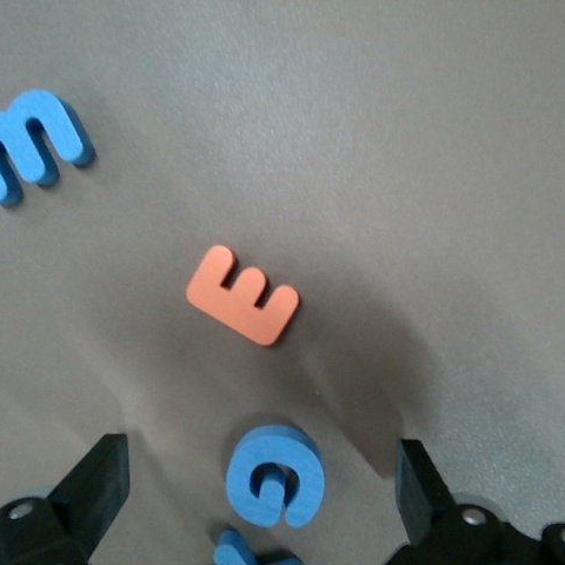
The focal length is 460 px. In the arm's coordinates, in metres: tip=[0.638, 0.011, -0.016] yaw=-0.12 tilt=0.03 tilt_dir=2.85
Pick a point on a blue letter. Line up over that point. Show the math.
Blue letter: pixel (276, 474)
Where the gripper would land: (263, 460)
Gap right in the picture ≈ 0.006 m
Gap up in the picture ≈ 0.003 m
Picture right, in the arm's axes = (cos(yaw), sin(yaw)) = (cos(-0.12), sin(-0.12)) = (0.993, -0.120)
Picture up, in the arm's axes = (-sin(yaw), cos(yaw)) = (0.120, 0.993)
Move = gap right * picture right + gap up * picture up = 0.006 * (0.993, -0.120) + 0.003 * (0.120, 0.993) = (0.006, 0.002) m
Target = tip + move = (0.638, 0.011) + (0.006, 0.002) = (0.644, 0.013) m
Length of the move = sqrt(0.006^2 + 0.002^2) = 0.006 m
Lined up before the move (within 0.02 m)? 0.006 < 0.02, so yes
